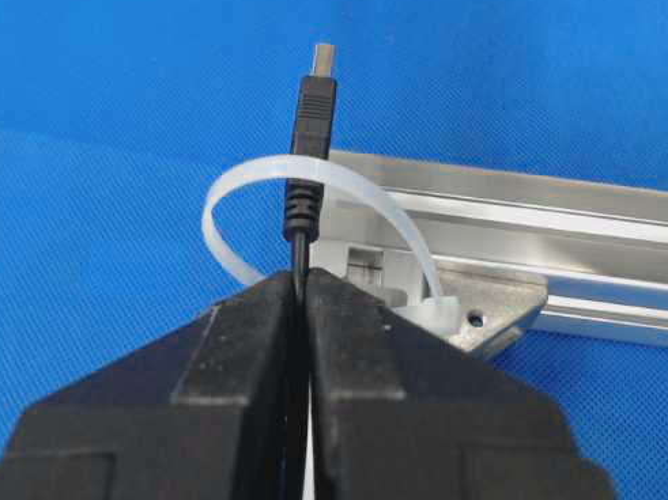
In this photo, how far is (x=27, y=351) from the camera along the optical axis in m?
0.213

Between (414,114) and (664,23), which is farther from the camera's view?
(664,23)

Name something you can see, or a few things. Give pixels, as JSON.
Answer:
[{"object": "wire", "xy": [309, 131]}]

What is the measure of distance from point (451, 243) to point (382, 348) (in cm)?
9.5

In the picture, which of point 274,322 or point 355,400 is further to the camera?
point 274,322

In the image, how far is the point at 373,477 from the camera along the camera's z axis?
0.082 meters

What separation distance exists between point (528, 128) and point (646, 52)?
0.053 metres

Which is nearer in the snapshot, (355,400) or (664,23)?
(355,400)

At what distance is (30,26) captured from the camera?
269 mm

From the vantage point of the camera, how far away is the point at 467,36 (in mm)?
279

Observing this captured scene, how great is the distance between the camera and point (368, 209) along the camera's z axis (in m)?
0.207

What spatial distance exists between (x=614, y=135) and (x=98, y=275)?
0.152 metres

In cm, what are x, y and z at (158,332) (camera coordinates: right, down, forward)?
(-4.4, 2.0, 21.8)

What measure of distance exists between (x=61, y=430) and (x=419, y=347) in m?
0.046

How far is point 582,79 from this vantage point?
272mm

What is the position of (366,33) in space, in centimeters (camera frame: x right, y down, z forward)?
(1.0, -6.8, 27.6)

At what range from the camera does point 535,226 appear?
8.18 inches

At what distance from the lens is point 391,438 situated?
0.088 m
